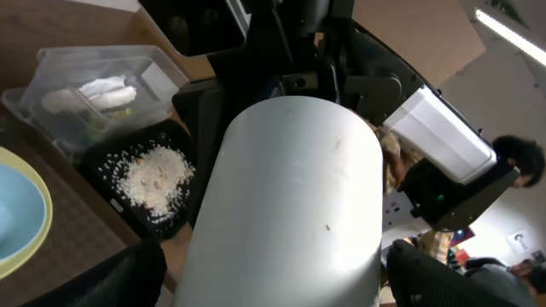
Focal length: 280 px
[request] Should the jaws be shifted right to match up with the blue bowl at 10,217?
A: Yes B: No
[reply] B: No
[request] What's the approach-axis offset to the blue bowl at 10,217 from the fingertips?
A: 6.9in B: 3.7in C: 1.0in D: 1.9in
[reply] A: 6.9in
